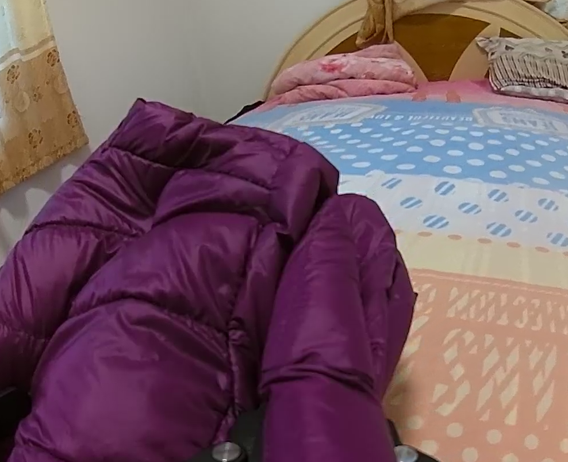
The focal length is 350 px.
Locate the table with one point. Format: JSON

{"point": null}

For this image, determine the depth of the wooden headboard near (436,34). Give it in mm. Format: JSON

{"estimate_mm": 1419}

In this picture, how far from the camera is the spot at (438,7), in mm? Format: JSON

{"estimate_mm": 1336}

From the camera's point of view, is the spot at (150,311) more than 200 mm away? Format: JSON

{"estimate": false}

